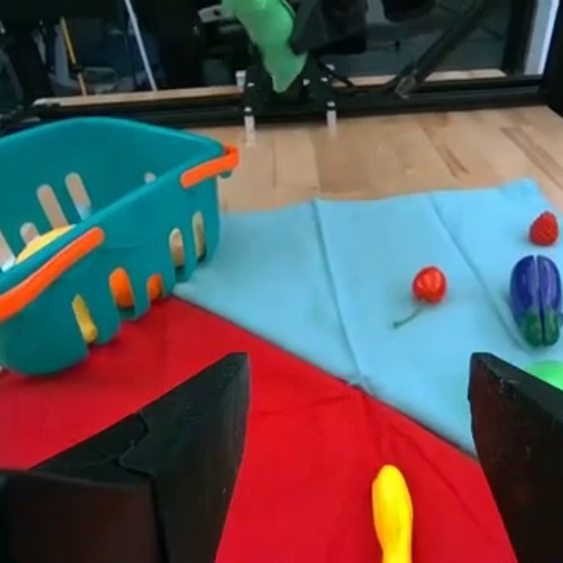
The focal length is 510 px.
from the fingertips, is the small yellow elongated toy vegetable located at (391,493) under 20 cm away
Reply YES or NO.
YES
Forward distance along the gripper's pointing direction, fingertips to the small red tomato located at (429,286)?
~23.7 cm
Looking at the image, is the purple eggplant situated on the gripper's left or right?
right
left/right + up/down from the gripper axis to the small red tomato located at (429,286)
right: 6.9 cm, down: 6.6 cm
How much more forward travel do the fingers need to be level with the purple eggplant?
~21.4 cm
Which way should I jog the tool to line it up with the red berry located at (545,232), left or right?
right
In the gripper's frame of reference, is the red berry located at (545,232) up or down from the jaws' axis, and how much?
down: 4.3 cm
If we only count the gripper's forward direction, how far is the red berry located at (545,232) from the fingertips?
~30.4 cm
